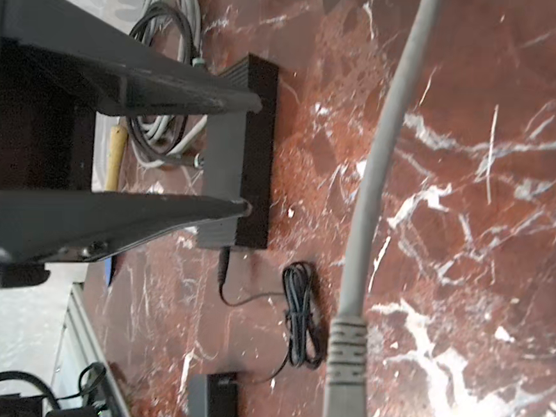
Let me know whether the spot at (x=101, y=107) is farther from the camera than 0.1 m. yes
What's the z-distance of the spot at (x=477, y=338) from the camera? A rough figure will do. about 19 cm
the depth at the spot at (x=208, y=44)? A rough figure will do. about 48 cm
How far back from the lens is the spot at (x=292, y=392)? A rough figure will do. about 29 cm
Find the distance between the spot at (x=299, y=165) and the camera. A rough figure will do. about 32 cm
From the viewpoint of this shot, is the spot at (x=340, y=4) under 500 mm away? yes
